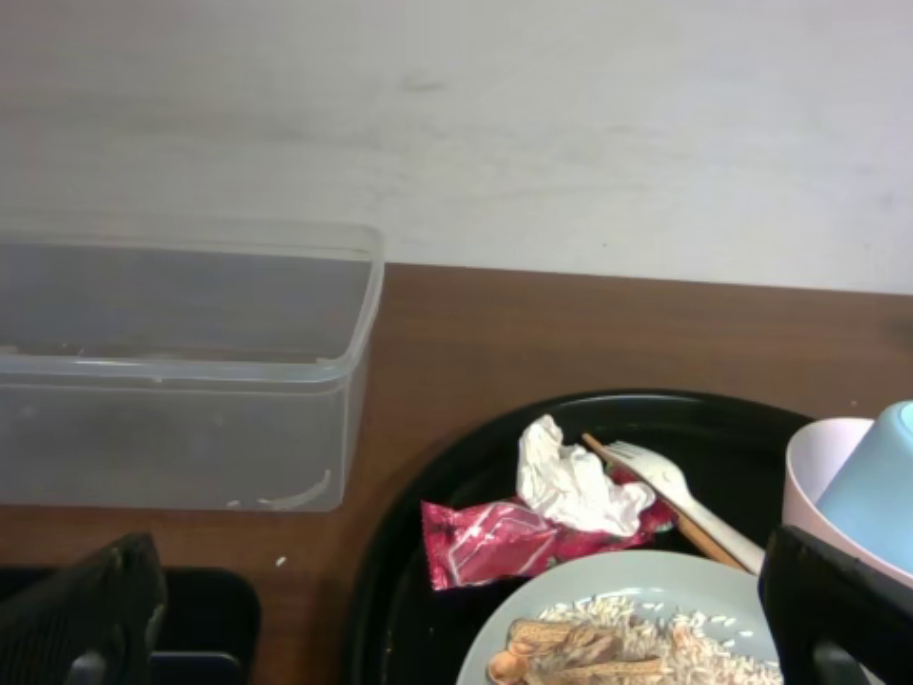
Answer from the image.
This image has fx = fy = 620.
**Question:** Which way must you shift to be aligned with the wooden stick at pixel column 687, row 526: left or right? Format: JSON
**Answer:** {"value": "right"}

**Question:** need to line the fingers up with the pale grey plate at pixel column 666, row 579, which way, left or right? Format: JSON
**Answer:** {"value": "right"}

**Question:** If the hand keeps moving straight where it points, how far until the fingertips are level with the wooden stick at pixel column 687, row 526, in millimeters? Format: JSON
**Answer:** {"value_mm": 176}

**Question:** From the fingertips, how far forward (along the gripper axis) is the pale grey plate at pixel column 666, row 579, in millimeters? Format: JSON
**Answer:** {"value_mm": 138}

